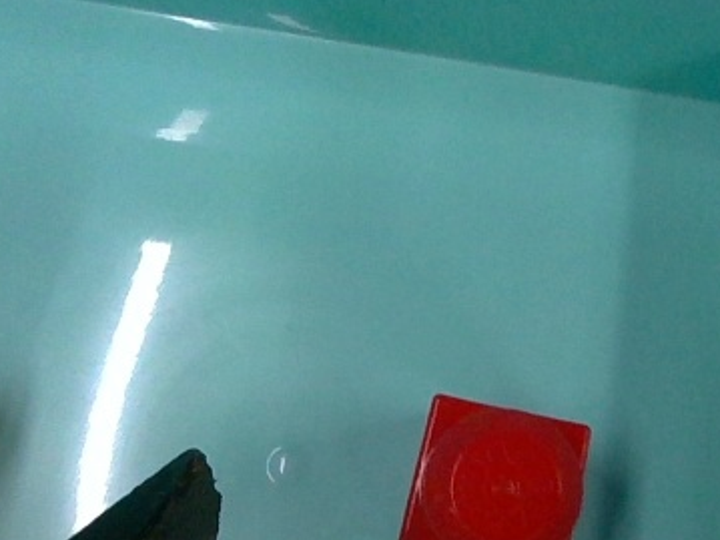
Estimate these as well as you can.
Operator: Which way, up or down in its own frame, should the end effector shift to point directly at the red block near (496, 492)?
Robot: Down.
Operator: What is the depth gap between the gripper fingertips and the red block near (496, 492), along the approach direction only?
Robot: 3.0 centimetres.
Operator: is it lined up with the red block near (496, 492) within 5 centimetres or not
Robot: Yes
